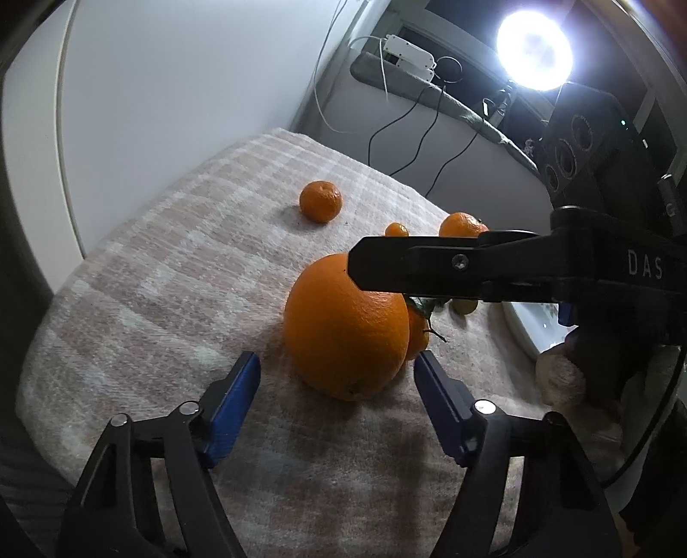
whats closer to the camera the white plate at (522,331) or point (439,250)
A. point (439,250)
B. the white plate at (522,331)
A.
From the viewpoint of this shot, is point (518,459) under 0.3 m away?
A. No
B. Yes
B.
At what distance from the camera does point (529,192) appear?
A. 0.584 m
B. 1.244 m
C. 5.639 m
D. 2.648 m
A.
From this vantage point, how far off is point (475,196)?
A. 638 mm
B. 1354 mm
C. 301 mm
A.
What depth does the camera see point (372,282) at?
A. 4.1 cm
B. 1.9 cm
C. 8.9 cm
C.
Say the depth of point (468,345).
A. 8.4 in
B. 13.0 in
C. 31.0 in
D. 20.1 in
A.
